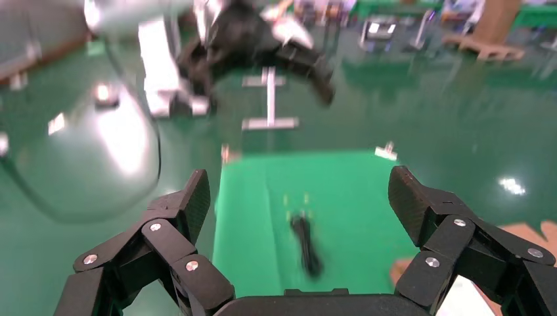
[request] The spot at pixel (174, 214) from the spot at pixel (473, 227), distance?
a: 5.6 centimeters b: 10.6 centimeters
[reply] b
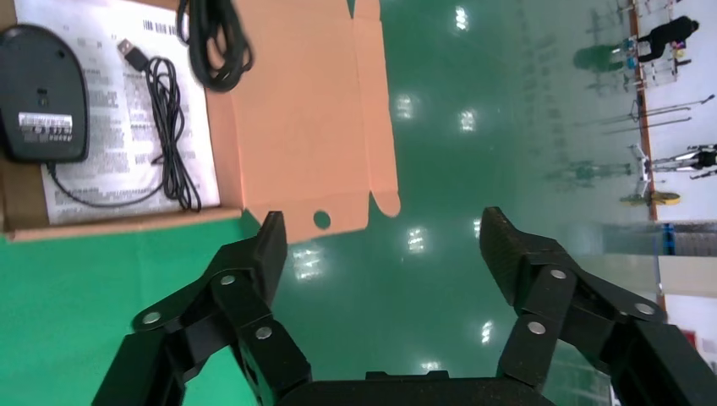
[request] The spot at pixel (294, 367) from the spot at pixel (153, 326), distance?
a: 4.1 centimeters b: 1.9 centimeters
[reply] a
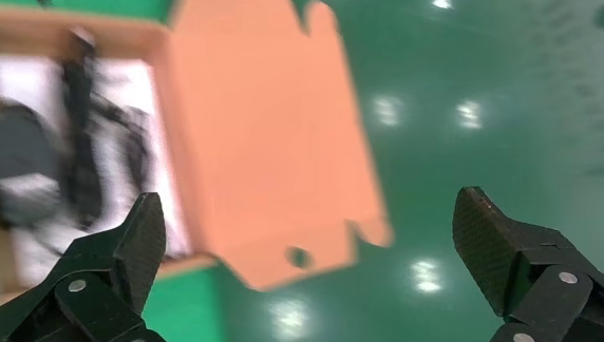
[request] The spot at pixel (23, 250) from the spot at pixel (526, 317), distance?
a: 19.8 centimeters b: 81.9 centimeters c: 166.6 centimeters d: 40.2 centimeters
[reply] d
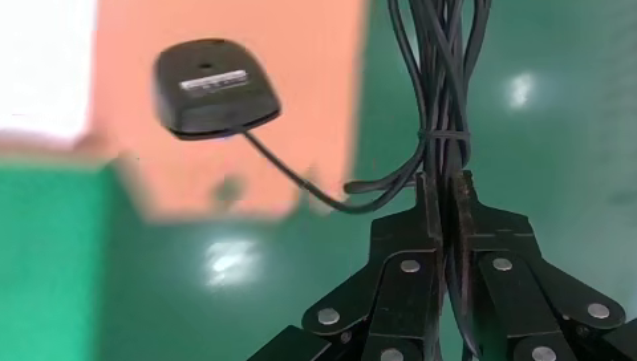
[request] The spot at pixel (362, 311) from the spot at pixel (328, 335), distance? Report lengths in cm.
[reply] 0.9 centimeters.
